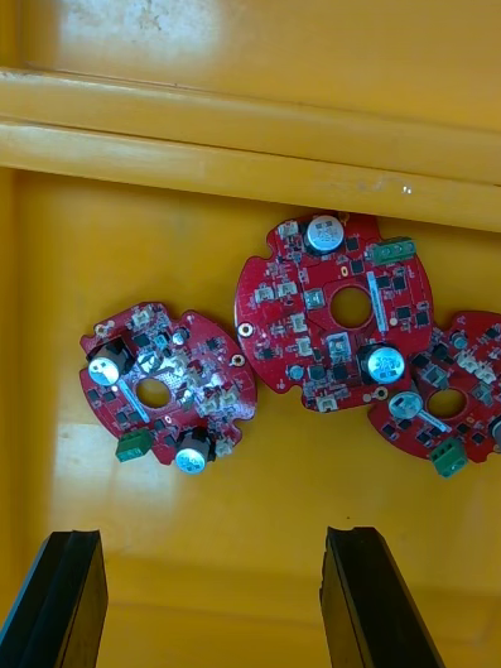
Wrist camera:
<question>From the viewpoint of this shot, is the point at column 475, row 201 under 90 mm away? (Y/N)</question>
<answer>N</answer>
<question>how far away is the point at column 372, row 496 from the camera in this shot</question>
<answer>Roughly 295 mm</answer>
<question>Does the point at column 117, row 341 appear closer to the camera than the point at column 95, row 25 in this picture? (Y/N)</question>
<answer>N</answer>
